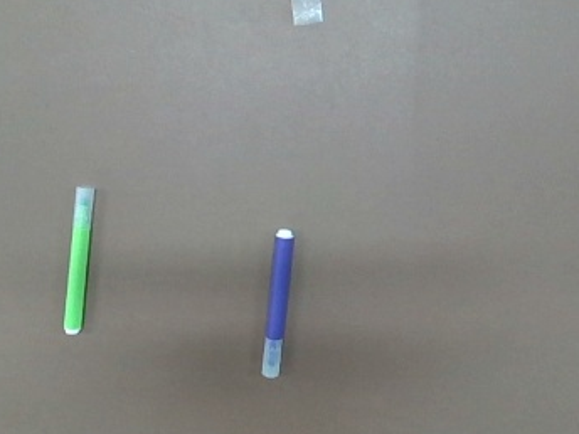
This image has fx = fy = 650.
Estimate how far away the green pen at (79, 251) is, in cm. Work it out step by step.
True span ≈ 13.4 cm
Opposite edges: (72, 335), (86, 188)
Span in the image = √((86 - 72)² + (335 - 188)²) = 148 px
Distance from the camera = focal length · true span / span in the image = 650 · 13.4 / 148 = 58.9 cm
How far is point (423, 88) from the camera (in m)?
0.542
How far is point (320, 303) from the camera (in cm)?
57.3
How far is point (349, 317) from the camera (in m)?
0.574
